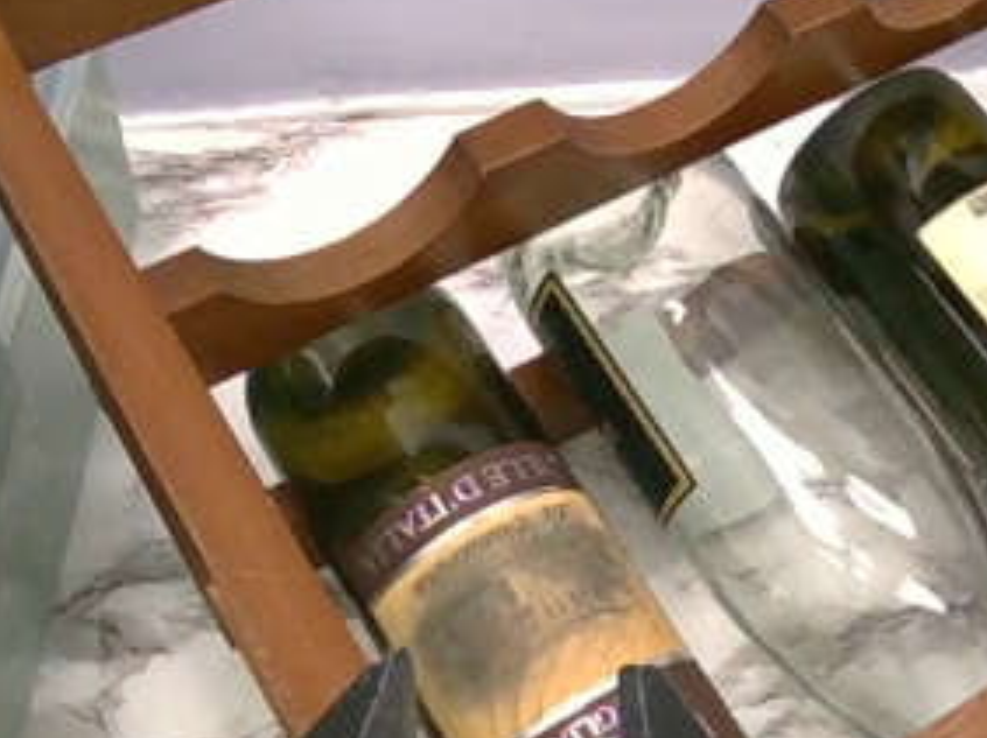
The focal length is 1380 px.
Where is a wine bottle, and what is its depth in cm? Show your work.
Location: (838, 540)
Endpoints: (668, 527), (877, 375)
Span in the image = √((877 − 668)² + (527 − 375)²) = 258 px
Physical span ≈ 7.7 cm
Depth = focal length × physical span ÷ span in the image = 1380 × 7.7 ÷ 258 = 41.2 cm
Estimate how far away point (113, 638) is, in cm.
44.4
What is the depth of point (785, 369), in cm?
40.1
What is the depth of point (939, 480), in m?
0.40
